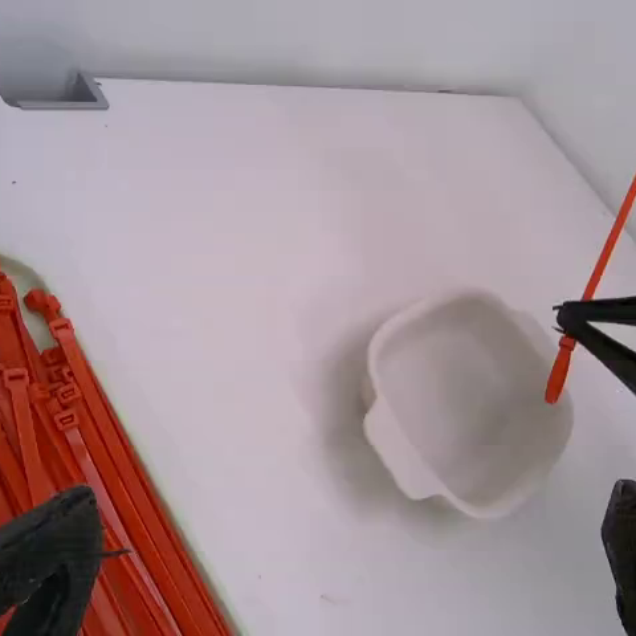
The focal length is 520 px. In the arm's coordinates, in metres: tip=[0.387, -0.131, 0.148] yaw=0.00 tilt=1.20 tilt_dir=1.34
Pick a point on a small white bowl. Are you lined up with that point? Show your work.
Small white bowl: pixel (460, 399)
Spot straight below the gripper: below the image
Error right in the image ~ 0.204 m
Error up in the image ~ 0.178 m
Image right, in the arm's axes = (cos(yaw), sin(yaw)) = (cos(0.00), sin(0.00)) = (1.000, 0.000)
Image up, in the arm's axes = (-sin(yaw), cos(yaw)) = (0.000, 1.000)
Move = error right * image right + error up * image up = 0.204 * (1.000, 0.000) + 0.178 * (0.000, 1.000) = (0.204, 0.178) m
New position = tip + move = (0.387, -0.131) + (0.204, 0.178) = (0.591, 0.047) m
Length of the move = sqrt(0.204**2 + 0.178**2) = 0.271 m
Lined up (within 0.02 m)? 0.271 >= 0.02, so no
